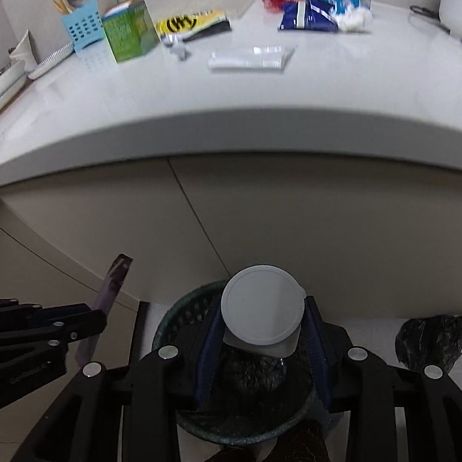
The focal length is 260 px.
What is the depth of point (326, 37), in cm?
20.7
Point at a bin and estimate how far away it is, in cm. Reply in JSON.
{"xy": [184, 315], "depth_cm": 43.2}
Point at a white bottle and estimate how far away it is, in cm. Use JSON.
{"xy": [263, 311], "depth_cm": 10.8}
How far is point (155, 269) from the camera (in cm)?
50.8
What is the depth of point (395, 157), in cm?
16.5
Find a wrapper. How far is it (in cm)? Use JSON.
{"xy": [110, 290], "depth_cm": 17.2}
